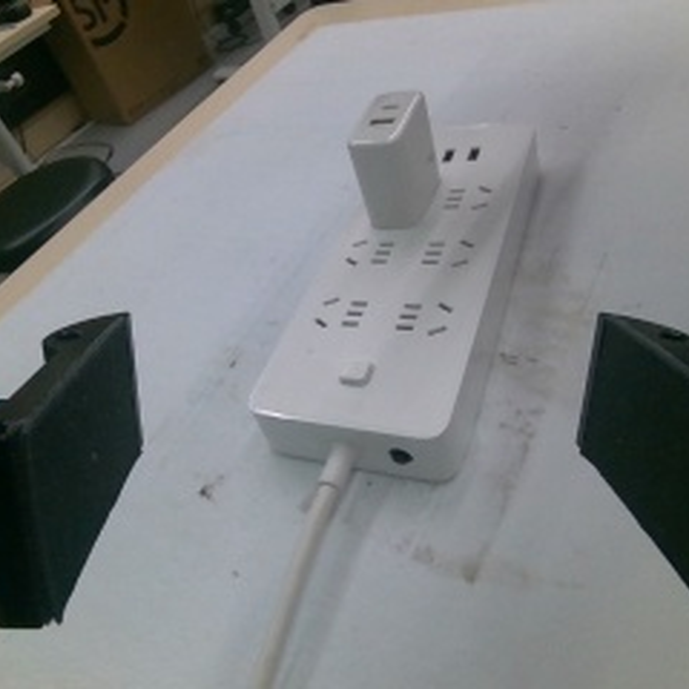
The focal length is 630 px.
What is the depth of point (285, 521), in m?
0.253
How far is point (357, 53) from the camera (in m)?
0.565
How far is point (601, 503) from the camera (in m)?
0.218
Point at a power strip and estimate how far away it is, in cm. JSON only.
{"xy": [374, 377], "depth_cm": 25.2}
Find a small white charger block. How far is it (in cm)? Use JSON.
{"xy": [391, 144], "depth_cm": 28.1}
